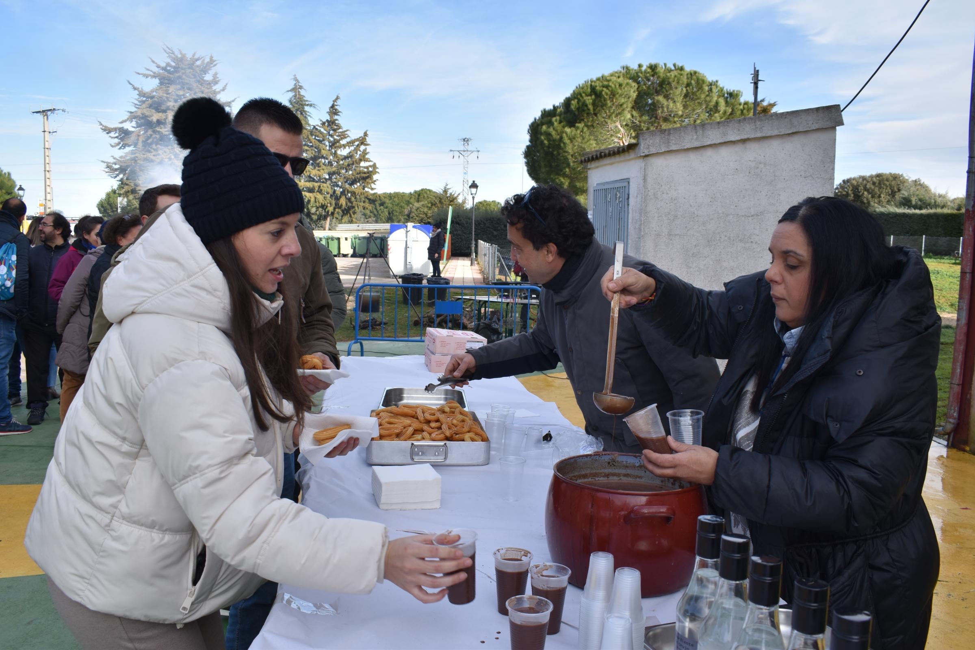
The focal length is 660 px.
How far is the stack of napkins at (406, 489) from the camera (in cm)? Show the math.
Opposite edges: (372, 487), (441, 485)
Physical size ≈ 22.0 cm
Size in pixels = √((441 - 372)² + (487 - 485)²) = 69 px
Distance = focal length · physical size / size in pixels = 660 · 22.0 / 69 = 210.4 cm
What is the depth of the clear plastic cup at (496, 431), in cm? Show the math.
Opposite edges: (497, 413), (492, 449)
Physical size ≈ 14.1 cm
Size in pixels = √((497 - 492)² + (449 - 413)²) = 36 px
Distance = focal length · physical size / size in pixels = 660 · 14.1 / 36 = 258.5 cm
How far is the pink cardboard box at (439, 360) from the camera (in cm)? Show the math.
Opposite edges: (424, 352), (450, 359)
Physical size ≈ 17.5 cm
Size in pixels = √((450 - 424)² + (359 - 352)²) = 27 px
Distance = focal length · physical size / size in pixels = 660 · 17.5 / 27 = 427.8 cm
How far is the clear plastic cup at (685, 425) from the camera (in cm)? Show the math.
Opposite edges: (666, 415), (704, 415)
Physical size ≈ 10.2 cm
Size in pixels = 704 - 666 = 38 px
Distance = focal length · physical size / size in pixels = 660 · 10.2 / 38 = 177.2 cm
